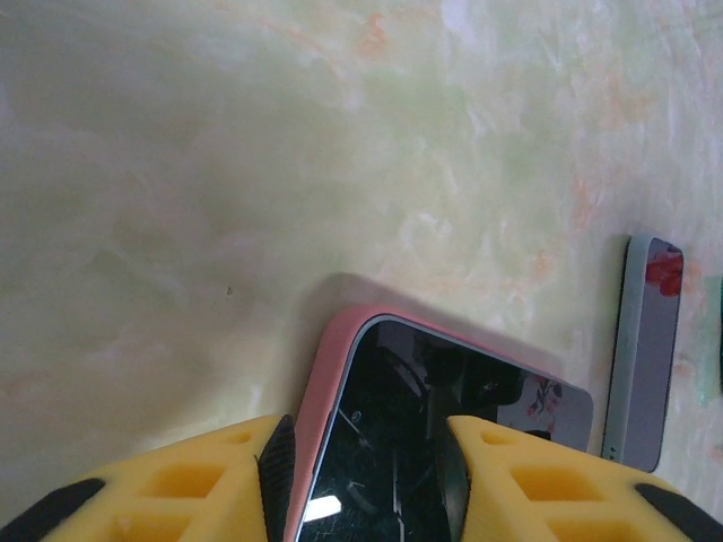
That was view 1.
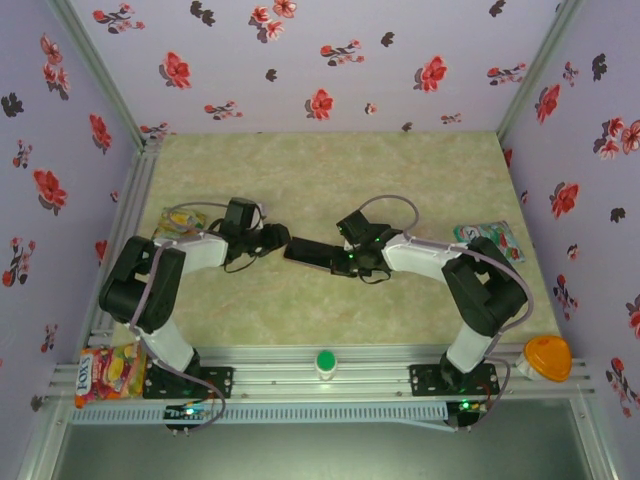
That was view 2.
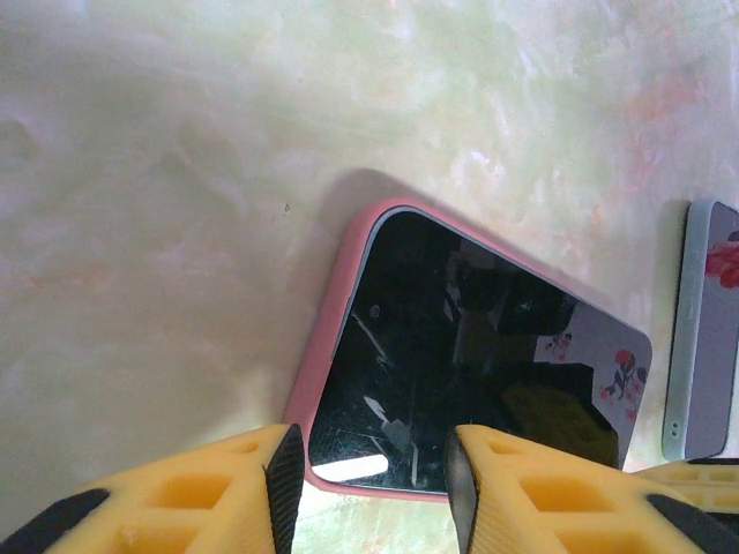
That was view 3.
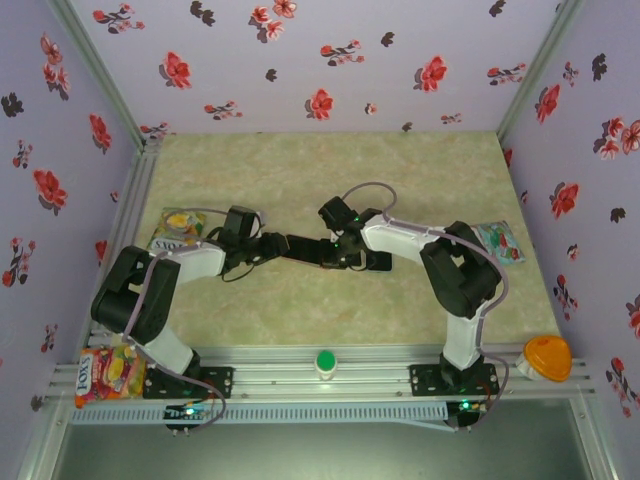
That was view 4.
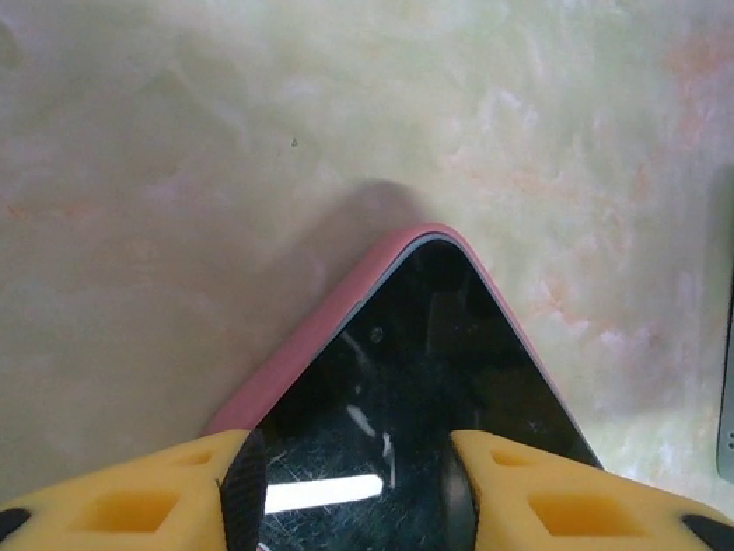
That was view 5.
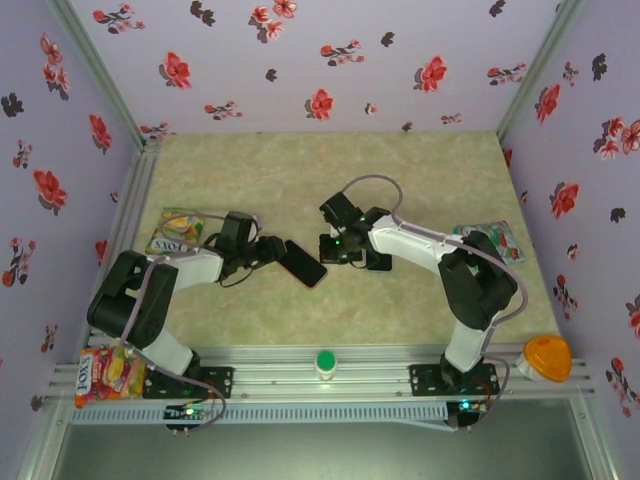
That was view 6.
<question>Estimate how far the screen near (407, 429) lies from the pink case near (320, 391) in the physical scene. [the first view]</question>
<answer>31 millimetres.</answer>
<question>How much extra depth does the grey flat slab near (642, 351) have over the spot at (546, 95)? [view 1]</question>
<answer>63 millimetres.</answer>
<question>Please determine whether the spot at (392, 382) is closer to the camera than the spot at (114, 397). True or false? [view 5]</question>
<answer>False.</answer>
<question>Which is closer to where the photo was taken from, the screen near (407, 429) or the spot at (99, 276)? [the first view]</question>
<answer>The spot at (99, 276).</answer>
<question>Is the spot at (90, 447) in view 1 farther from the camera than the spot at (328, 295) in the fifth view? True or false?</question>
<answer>False.</answer>
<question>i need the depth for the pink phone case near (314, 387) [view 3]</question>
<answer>103 millimetres.</answer>
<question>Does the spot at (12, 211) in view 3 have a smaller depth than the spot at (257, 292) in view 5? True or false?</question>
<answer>True.</answer>
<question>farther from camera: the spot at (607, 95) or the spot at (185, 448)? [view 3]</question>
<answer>The spot at (607, 95).</answer>
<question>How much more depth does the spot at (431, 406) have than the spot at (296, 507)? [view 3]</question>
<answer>30 millimetres.</answer>
